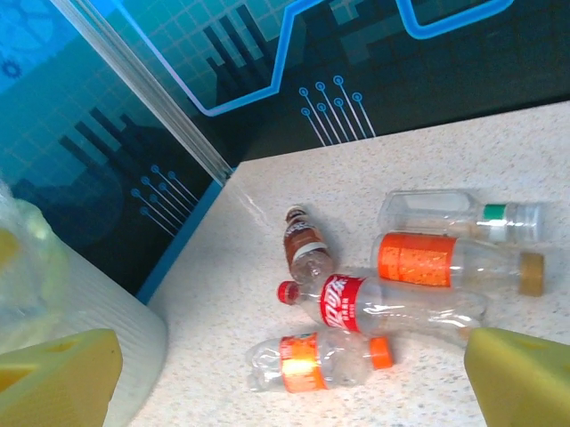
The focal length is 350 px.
Q: Looking at this frame, how far are the fingertips from the orange cap seen at (381, 353)? Answer in millimetres. Return JSON.
A: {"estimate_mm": 280}
Q: Looking at this frame, how far are the fingertips from the red-labelled bottle seen at (383, 304)? Answer in millimetres. Return JSON.
A: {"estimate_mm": 281}
